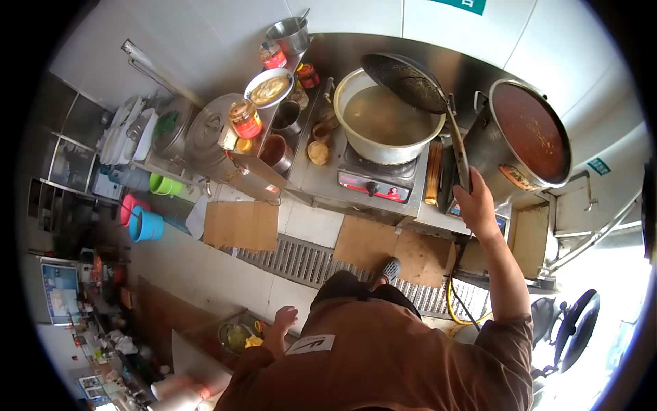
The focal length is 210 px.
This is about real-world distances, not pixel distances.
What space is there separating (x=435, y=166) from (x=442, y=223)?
25.5 cm

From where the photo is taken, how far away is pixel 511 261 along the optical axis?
27.1cm

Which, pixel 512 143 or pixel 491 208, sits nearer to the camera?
pixel 491 208

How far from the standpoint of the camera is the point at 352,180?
30.49 inches

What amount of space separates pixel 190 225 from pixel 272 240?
0.90 m

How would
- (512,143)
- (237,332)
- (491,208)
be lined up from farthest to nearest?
(237,332) > (512,143) > (491,208)

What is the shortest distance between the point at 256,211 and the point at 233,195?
28.4 centimetres

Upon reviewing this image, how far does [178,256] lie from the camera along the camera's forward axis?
1.66 m

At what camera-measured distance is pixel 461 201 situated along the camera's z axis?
34.3cm

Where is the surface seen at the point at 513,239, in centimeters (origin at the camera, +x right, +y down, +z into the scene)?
(132.5, 21.2, 114.8)

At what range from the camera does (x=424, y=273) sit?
124.0cm

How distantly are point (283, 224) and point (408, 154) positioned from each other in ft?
3.56

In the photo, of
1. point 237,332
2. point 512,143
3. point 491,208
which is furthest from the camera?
point 237,332

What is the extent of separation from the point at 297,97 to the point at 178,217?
5.719ft

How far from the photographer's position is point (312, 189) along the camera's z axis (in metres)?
0.89

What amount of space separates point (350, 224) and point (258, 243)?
69.3cm

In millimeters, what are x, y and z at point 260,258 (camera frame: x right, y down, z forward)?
(-551, 349, 1479)

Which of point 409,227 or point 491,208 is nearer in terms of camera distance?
point 491,208

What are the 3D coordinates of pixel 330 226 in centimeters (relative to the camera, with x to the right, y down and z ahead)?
(-3.1, 10.5, 141.9)

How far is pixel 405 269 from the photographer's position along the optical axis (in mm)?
1278

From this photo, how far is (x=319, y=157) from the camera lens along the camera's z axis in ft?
2.69

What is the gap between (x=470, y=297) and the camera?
1.13m

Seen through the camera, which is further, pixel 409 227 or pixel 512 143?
pixel 409 227
